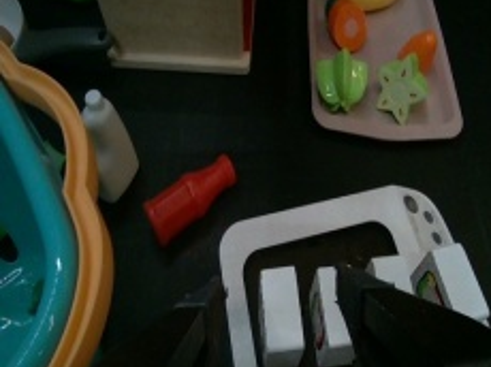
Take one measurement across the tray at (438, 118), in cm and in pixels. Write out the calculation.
True size: about 14.7 cm
Edge pixels: (310, 50), (445, 50)
Size in the image = 445 - 310 = 135 px
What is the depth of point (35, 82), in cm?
16.8
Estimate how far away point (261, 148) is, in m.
0.310
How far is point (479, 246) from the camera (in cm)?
28.0
